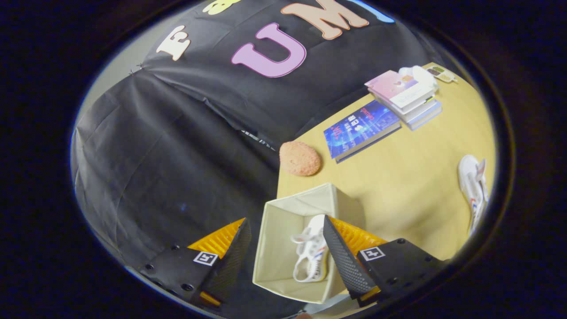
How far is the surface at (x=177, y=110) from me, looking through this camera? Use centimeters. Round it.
57
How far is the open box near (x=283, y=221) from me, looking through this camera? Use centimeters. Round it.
36
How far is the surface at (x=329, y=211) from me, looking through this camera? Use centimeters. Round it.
37
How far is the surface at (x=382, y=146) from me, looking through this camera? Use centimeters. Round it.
37
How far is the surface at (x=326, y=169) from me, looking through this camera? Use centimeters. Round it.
50
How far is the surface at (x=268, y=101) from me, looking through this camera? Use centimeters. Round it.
70
